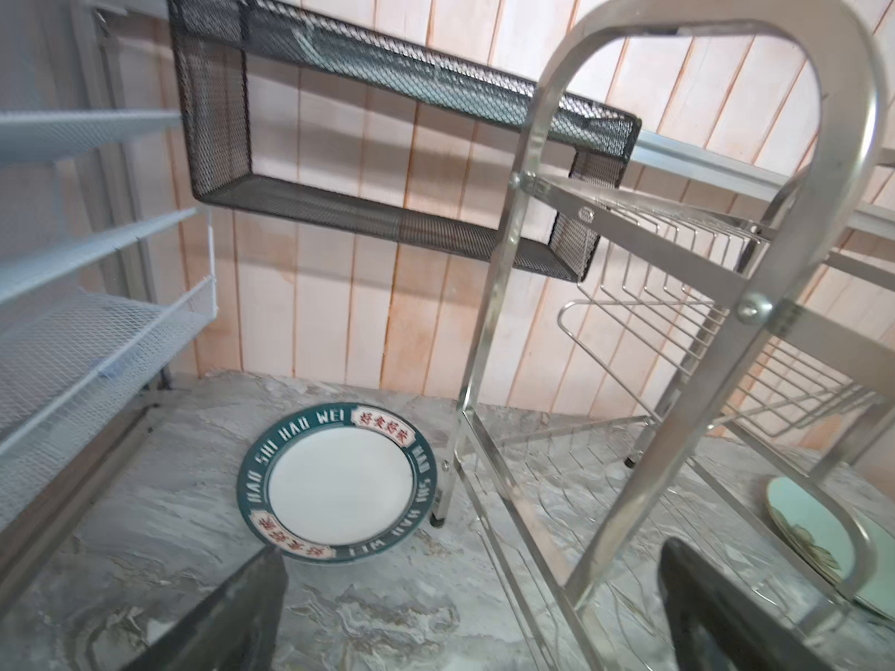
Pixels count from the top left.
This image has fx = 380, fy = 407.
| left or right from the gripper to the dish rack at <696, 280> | right |
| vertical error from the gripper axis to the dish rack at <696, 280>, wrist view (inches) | up 1.6 |
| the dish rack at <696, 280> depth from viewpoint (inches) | 5.9 |
